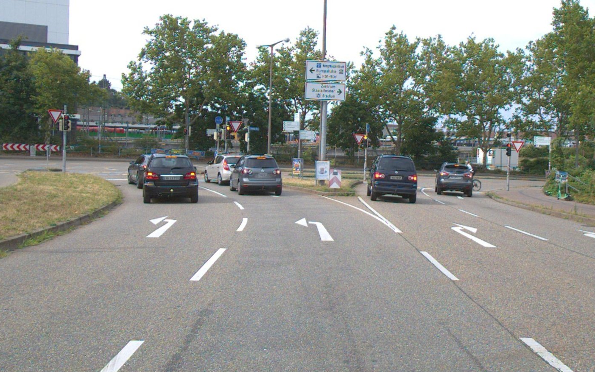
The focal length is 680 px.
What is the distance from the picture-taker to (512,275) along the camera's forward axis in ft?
31.2

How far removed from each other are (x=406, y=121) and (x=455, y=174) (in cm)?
4511

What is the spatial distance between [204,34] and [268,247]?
56.5m

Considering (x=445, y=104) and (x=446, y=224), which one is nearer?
(x=446, y=224)

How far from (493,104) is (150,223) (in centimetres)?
6516

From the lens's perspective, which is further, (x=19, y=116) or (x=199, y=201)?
(x=19, y=116)

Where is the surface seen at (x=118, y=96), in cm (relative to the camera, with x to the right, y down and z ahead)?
(-1626, -777, 6247)

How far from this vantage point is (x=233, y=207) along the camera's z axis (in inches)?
809

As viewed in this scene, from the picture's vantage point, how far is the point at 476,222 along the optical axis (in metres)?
18.0

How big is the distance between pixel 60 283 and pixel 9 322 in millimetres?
1931

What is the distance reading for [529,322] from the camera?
6.68 m

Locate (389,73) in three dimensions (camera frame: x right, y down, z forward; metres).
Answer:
(9.67, -11.25, 71.23)

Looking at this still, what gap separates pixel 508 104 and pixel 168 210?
63.8 meters

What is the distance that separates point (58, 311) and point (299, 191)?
76.3 ft

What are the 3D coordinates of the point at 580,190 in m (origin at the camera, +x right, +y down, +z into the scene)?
(13.24, 0.20, 31.62)

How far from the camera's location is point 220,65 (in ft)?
208

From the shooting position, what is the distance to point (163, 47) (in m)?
62.0

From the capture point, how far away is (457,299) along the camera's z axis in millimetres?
7718

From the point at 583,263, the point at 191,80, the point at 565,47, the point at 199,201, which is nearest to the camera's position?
the point at 583,263

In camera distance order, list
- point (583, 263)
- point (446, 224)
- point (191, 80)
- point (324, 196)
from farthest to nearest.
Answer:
point (191, 80)
point (324, 196)
point (446, 224)
point (583, 263)

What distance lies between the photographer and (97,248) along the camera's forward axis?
1125 cm

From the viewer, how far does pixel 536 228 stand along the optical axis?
17.2 m

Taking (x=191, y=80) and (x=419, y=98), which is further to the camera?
(x=419, y=98)
